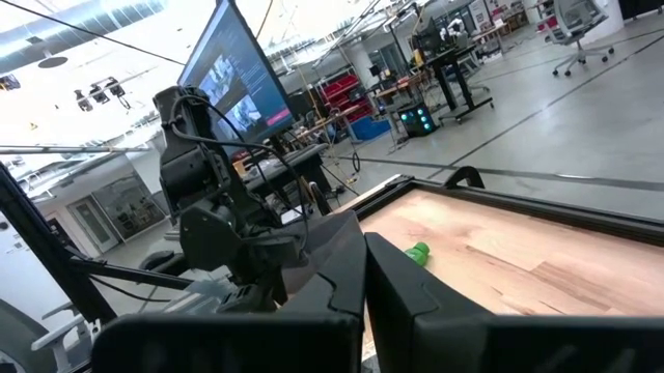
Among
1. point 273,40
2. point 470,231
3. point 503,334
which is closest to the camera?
point 503,334

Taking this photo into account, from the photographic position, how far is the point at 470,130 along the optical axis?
4173 mm

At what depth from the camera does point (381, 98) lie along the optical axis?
5.27 m

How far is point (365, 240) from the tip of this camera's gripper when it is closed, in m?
0.01

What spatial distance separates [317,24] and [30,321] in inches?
187.41

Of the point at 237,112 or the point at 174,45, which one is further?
the point at 174,45

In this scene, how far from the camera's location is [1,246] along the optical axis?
2.85 m

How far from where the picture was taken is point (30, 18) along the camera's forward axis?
3.27 meters

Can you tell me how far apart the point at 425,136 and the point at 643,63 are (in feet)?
8.12

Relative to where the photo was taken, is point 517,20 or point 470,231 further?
point 517,20

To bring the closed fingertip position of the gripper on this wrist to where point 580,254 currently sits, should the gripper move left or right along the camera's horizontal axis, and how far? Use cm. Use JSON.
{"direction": "right", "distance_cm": 27.2}

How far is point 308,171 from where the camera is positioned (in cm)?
137.5

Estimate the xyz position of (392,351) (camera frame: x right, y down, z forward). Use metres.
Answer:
(0.013, 0.036, 0.073)

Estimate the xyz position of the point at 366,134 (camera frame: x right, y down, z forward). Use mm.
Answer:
(579, -901, 5652)

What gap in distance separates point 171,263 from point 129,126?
4.47m

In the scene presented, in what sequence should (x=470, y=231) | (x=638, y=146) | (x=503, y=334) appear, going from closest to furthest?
(x=503, y=334) < (x=470, y=231) < (x=638, y=146)

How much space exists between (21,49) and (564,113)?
5475 mm

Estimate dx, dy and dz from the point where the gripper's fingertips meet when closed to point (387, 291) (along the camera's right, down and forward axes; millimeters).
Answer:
(2, 4, -35)

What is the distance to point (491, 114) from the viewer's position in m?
4.36

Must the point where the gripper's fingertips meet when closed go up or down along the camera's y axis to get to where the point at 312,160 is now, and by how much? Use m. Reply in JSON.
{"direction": "up", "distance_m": 0.130}

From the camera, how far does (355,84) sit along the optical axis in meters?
5.34

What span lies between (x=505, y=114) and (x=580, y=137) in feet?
4.60

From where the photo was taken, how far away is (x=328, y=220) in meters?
0.67

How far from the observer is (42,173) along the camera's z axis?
4.53m

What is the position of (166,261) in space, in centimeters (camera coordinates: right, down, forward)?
(-52.0, 23.2, 105.1)

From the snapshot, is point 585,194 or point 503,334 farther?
point 585,194

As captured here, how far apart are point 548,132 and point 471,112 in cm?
184.5
